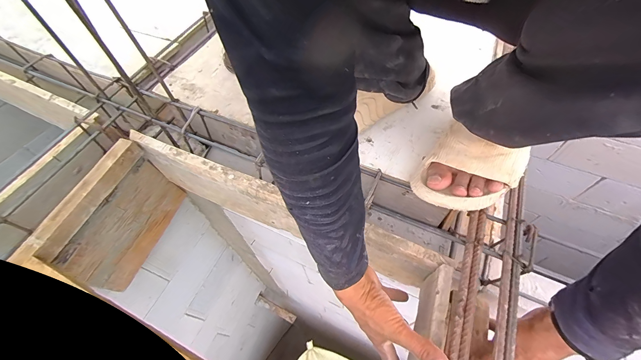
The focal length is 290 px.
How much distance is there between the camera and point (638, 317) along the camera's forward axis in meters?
0.248

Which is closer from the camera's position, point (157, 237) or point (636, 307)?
point (636, 307)

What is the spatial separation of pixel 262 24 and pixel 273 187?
1.093 ft

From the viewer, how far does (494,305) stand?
16.97 inches

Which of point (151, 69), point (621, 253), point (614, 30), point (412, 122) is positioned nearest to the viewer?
point (614, 30)

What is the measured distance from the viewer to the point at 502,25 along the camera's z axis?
0.326 metres

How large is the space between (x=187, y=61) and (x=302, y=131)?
566mm

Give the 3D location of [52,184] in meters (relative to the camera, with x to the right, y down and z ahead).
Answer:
(-0.532, 0.009, 0.566)

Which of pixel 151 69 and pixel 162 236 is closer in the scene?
pixel 151 69

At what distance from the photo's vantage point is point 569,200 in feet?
4.791

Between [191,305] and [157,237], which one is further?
[191,305]

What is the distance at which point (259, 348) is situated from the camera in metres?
2.185

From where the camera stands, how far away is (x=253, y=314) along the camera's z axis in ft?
6.052

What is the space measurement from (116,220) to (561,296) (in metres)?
0.773

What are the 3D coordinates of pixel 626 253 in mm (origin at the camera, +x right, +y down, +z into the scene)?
(283, 68, 264)

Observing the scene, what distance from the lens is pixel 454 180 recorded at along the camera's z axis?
417 mm

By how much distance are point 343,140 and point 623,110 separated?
181mm

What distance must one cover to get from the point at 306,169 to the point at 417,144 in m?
0.318

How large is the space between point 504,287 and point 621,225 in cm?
154.5

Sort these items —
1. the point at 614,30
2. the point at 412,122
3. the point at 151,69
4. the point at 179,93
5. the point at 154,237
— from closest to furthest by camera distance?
the point at 614,30
the point at 412,122
the point at 179,93
the point at 151,69
the point at 154,237

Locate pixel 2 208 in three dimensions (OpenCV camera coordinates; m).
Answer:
(-0.568, 0.050, 0.510)

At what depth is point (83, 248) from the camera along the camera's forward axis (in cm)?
56.3

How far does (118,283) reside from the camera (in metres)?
0.660
